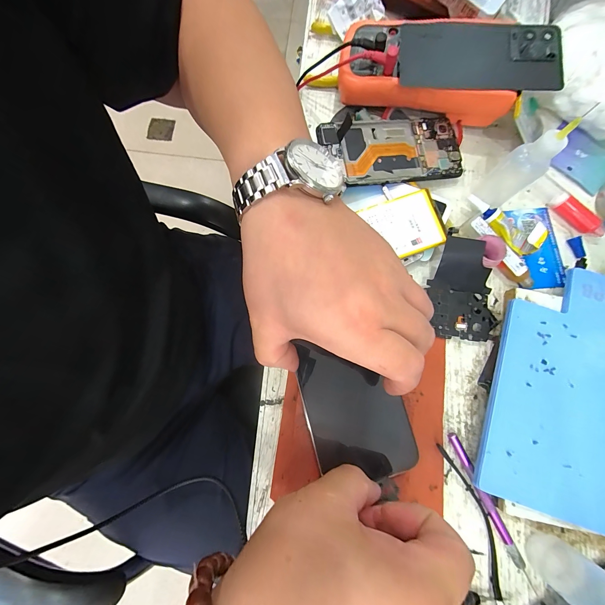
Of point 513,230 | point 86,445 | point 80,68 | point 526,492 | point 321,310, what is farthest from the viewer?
point 513,230

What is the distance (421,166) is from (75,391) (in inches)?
14.91

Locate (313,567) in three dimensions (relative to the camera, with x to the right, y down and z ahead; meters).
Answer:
(0.005, 0.118, 0.123)

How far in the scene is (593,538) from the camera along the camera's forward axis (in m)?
0.24

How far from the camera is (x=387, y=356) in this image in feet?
0.49

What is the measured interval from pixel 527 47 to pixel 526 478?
406 millimetres

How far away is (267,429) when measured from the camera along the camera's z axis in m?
0.25

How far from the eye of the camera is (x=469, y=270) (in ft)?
0.87

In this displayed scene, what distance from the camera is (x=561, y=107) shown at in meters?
0.31

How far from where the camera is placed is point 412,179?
29.3 centimetres

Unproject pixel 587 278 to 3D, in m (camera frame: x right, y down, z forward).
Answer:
(0.273, -0.023, 0.264)

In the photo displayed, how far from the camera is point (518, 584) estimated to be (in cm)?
23.3

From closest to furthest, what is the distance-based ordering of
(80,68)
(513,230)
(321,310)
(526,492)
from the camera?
(321,310), (80,68), (526,492), (513,230)

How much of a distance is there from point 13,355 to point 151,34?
233 millimetres

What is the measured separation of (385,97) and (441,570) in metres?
0.39

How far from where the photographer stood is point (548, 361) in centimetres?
24.5

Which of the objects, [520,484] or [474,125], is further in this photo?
[474,125]

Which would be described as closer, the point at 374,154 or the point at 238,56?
the point at 238,56

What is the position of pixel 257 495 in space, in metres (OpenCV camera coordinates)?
(-0.039, 0.170, 0.242)

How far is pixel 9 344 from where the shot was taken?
0.17 metres

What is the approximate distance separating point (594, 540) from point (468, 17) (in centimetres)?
51.2

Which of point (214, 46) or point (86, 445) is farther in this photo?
point (86, 445)

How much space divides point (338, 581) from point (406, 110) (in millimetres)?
407
